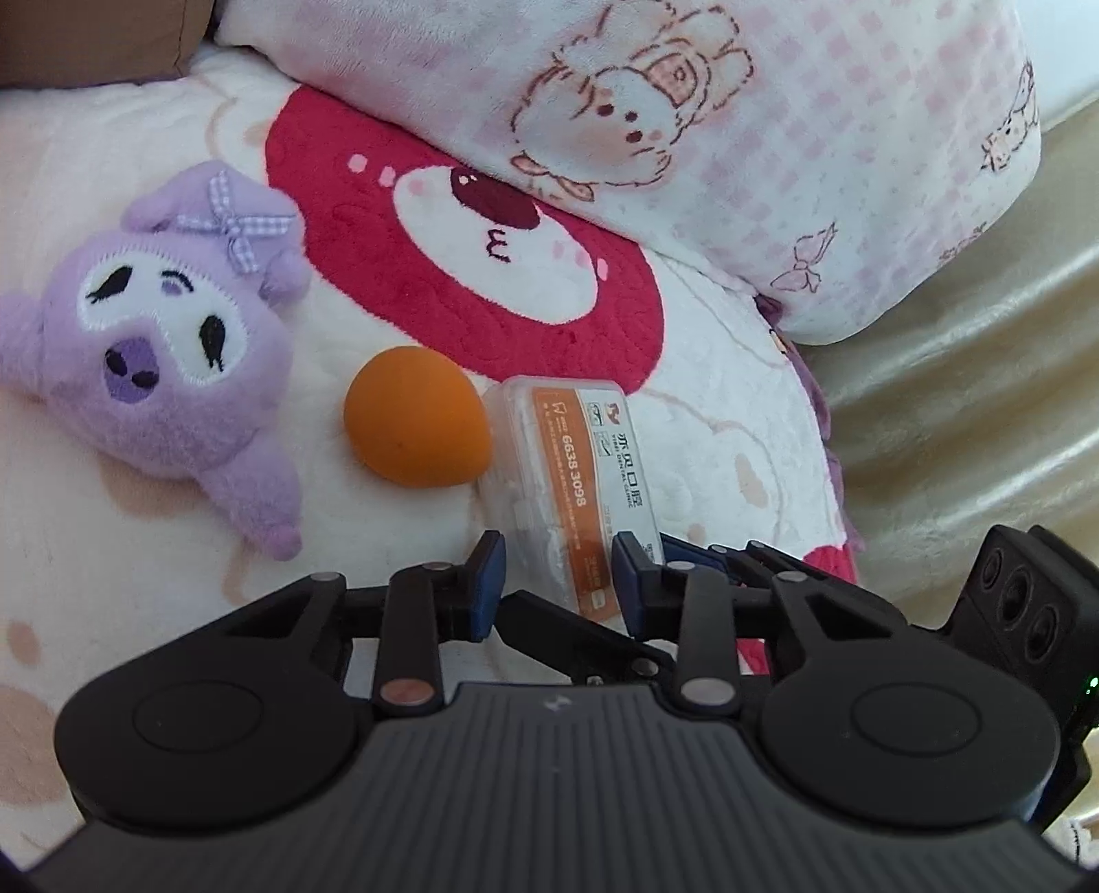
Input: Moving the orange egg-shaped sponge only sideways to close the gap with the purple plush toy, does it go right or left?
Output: left
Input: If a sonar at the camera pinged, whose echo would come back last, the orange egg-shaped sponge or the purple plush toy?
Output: the orange egg-shaped sponge
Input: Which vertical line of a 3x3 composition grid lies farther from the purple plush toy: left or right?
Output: right
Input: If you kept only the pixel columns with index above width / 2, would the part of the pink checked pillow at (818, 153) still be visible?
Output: yes
